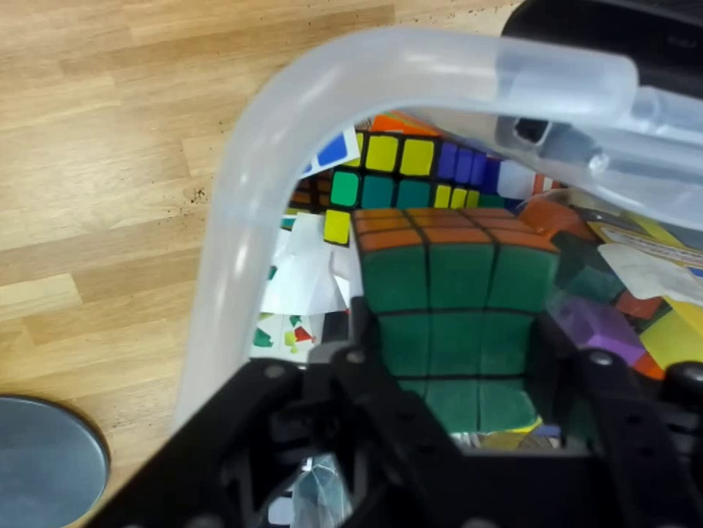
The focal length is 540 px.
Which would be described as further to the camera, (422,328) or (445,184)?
(445,184)

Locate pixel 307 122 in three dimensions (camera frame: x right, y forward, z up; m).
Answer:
(-0.009, 0.111, 0.029)

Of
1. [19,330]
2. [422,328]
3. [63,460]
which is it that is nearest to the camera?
[422,328]

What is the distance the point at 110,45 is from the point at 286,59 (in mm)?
111

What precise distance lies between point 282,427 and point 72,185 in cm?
32.5

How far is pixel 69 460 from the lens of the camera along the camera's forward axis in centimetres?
46.0

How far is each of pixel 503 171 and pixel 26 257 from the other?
332 millimetres

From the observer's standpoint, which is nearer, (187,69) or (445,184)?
(445,184)

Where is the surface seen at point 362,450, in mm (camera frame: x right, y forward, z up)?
(2, 99, -35)

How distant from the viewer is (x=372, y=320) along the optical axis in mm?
147

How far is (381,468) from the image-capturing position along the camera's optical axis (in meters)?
0.089

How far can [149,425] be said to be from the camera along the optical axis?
465 millimetres

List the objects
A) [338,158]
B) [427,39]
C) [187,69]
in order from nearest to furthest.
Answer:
[427,39]
[338,158]
[187,69]

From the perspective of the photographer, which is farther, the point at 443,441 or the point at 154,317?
the point at 154,317

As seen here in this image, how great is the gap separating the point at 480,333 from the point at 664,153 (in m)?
0.067

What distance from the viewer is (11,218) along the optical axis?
1.217 feet

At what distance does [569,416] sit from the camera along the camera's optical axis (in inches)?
5.13

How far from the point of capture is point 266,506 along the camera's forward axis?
0.365ft

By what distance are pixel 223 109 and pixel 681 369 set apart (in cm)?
32.5

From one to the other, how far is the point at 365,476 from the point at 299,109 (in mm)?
73

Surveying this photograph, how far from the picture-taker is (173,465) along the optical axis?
3.53 inches

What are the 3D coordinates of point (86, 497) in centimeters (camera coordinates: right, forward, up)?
(-23.7, 48.1, -20.9)

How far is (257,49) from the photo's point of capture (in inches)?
14.14
